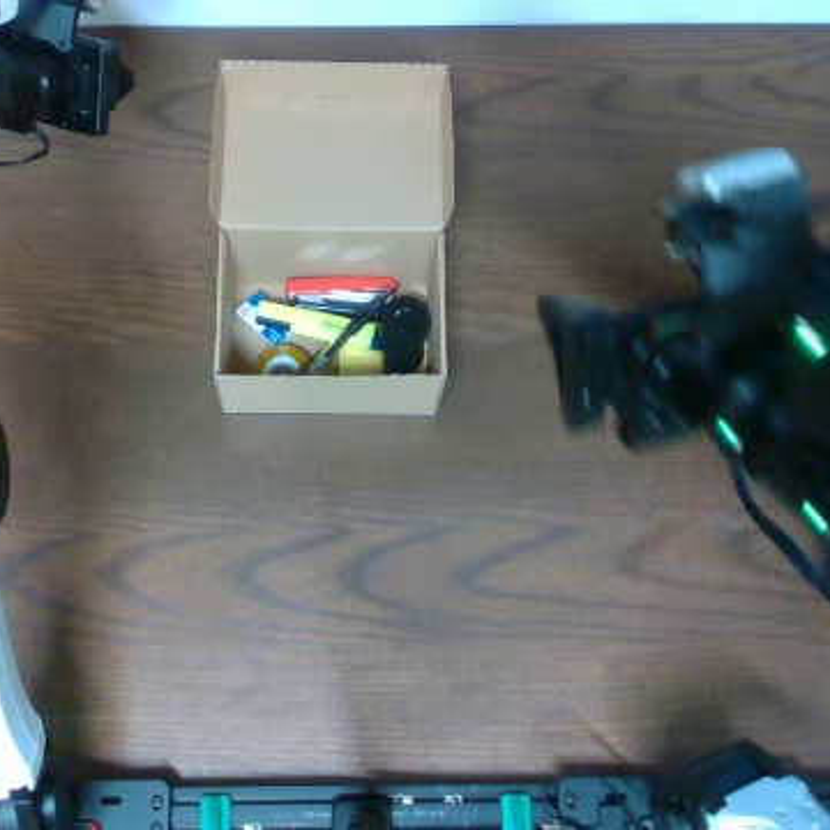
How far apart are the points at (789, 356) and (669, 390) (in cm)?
9.8
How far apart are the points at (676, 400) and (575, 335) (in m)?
0.058
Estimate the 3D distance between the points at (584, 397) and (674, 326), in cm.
5.4
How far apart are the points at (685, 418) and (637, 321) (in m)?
0.060
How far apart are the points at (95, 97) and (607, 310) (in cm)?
46.1
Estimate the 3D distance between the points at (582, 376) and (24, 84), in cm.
46.3
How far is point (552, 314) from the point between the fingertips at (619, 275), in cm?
5.0
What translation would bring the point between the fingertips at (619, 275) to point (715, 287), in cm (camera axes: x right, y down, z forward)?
5.1, 0.7, -0.4
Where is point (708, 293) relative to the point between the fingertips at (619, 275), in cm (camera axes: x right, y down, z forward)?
1.8, 2.0, -8.4
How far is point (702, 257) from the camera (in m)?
0.567
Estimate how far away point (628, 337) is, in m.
0.472
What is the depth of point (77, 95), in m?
0.785
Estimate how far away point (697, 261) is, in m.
0.572
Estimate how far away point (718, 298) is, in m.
0.480
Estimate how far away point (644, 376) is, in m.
0.475
